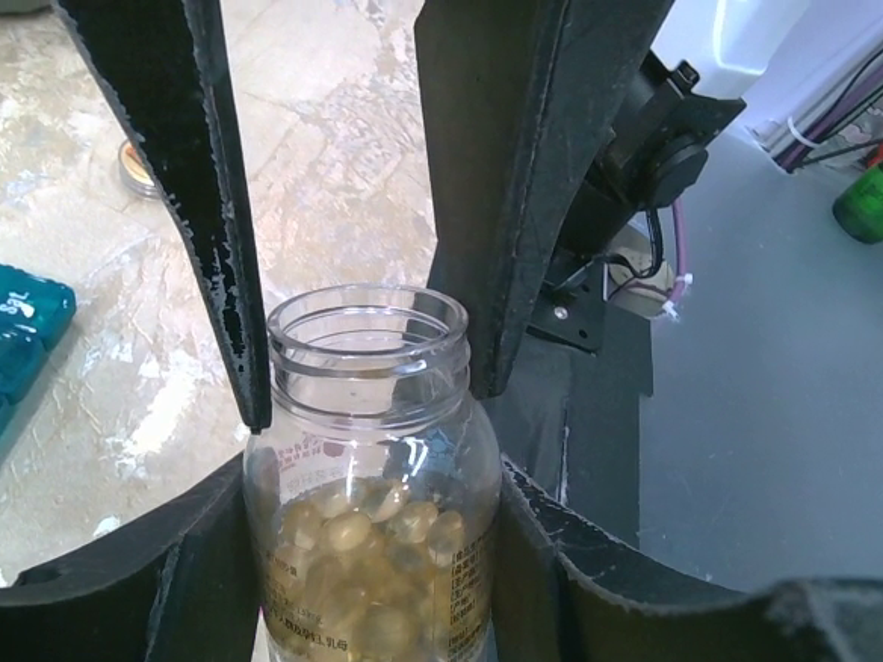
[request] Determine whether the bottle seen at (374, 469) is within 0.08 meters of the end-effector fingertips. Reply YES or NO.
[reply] YES
